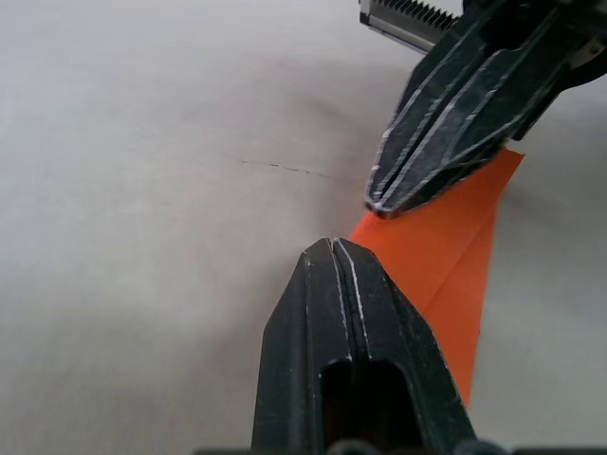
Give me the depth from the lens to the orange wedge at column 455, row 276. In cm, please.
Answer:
10.4
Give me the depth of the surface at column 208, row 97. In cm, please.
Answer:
13.9
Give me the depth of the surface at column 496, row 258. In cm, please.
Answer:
11.0
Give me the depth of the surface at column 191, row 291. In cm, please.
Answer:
9.5
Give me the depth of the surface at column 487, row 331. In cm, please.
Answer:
9.8
